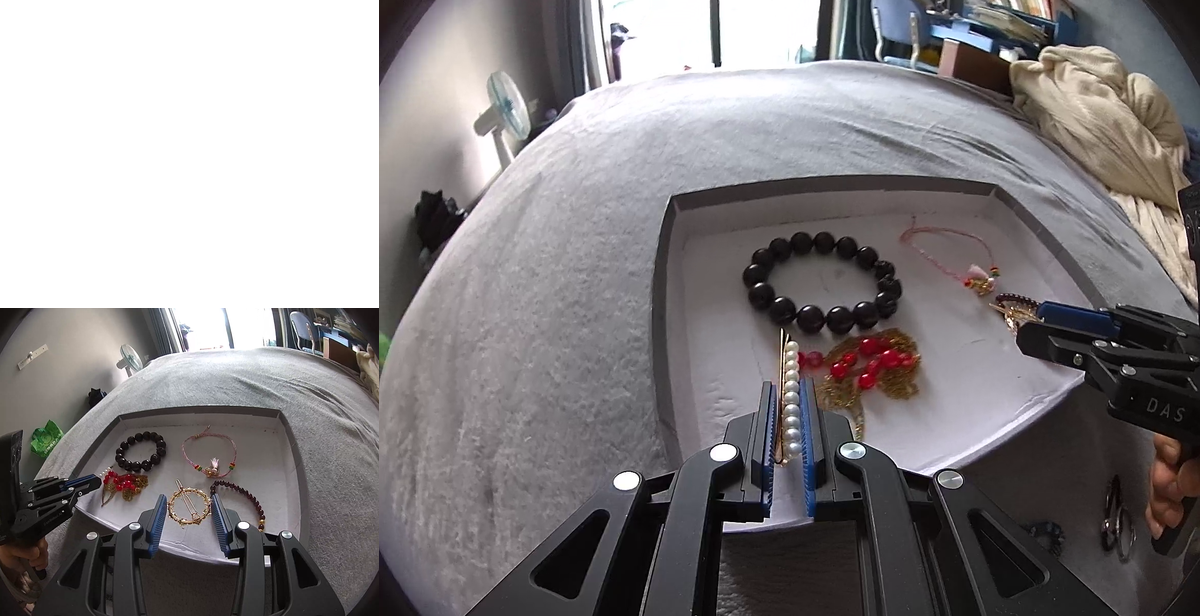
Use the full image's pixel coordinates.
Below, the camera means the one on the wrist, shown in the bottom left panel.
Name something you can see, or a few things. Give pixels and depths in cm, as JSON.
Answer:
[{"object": "round gold hair clip", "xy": [189, 508], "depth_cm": 14.9}, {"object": "white tray", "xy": [287, 440], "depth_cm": 14.5}]

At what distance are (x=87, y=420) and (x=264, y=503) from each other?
1.682 ft

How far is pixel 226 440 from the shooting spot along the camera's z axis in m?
0.195

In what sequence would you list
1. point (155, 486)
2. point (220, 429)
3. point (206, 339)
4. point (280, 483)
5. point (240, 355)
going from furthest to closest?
point (206, 339) → point (240, 355) → point (220, 429) → point (155, 486) → point (280, 483)

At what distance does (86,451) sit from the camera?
0.204 metres

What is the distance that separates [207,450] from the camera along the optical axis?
19.1 cm

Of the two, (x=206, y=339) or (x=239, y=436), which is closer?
(x=239, y=436)

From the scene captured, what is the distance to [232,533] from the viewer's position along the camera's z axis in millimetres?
73

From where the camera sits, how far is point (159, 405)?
313 millimetres

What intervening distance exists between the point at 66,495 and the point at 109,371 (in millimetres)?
1800

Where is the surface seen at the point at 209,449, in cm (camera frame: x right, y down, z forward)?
(2.8, -1.9, 19.2)

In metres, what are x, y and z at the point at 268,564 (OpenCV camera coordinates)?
(0.066, 0.083, 0.085)

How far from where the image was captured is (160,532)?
0.085m

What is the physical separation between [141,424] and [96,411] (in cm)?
30.9

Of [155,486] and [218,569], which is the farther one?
[155,486]

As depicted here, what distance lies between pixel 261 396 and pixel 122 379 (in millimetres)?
1828

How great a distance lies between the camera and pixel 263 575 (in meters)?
0.041

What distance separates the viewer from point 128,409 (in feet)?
1.129
